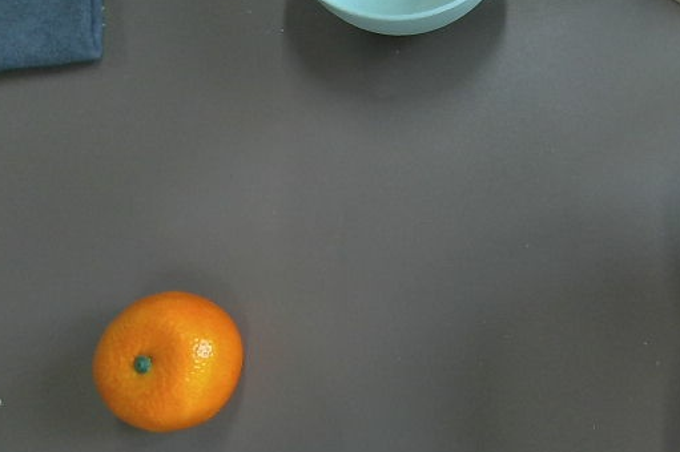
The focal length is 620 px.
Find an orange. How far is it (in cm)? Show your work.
Pixel: (167, 364)
Opposite edges: (121, 314), (217, 411)
Size in the image = √((217 − 121)² + (411 − 314)²) = 136 px
Real size ≈ 7.0 cm
Distance from the camera = focal length × real size / size in the image = 620 × 7.0 / 136 = 31.9 cm
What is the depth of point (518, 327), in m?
0.346
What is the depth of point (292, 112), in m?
0.376
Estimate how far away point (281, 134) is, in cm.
37.4
